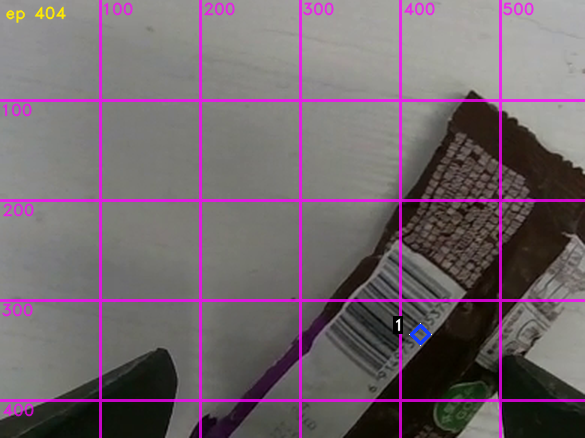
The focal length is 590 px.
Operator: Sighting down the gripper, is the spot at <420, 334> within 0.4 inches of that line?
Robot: No
